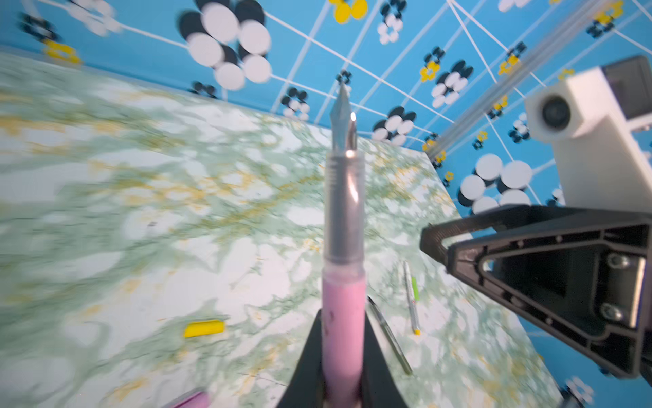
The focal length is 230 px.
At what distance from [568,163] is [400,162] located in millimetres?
577

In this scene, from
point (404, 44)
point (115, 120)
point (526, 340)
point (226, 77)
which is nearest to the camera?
point (115, 120)

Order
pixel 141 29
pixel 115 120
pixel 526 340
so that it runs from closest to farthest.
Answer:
pixel 115 120, pixel 141 29, pixel 526 340

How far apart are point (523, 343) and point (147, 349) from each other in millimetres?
747

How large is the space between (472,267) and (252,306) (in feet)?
0.93

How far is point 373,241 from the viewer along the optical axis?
1.582 ft

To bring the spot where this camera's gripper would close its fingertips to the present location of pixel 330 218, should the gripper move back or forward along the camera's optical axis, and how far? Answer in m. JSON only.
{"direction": "back", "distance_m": 0.040}

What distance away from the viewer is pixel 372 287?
0.42 metres

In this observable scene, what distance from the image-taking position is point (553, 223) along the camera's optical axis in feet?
0.39

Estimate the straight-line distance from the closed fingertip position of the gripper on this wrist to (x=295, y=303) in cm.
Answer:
27.2

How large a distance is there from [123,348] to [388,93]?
659 millimetres

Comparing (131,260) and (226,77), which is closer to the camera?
(131,260)

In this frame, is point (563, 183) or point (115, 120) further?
point (115, 120)

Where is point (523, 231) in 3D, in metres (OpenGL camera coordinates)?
(0.096, -0.021, -0.121)

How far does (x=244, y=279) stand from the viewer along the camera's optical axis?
317 mm

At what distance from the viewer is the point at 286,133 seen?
1.705ft

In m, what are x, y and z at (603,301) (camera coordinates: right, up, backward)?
(0.128, -0.052, -0.111)

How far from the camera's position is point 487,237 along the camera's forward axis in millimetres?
128

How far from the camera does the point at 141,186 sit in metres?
0.31

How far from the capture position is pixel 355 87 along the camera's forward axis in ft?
1.91

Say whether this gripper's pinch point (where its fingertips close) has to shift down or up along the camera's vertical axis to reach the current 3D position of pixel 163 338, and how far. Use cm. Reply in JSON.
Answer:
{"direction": "down", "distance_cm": 10.0}

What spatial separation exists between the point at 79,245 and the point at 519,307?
40.4 centimetres

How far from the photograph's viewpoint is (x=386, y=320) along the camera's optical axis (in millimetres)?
398

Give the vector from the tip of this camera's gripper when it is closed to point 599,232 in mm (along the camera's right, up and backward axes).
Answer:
(127, 30, -17)

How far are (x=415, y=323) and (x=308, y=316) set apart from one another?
210mm

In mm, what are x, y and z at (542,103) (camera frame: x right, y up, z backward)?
(126, 49, -142)

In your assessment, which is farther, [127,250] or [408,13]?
[408,13]
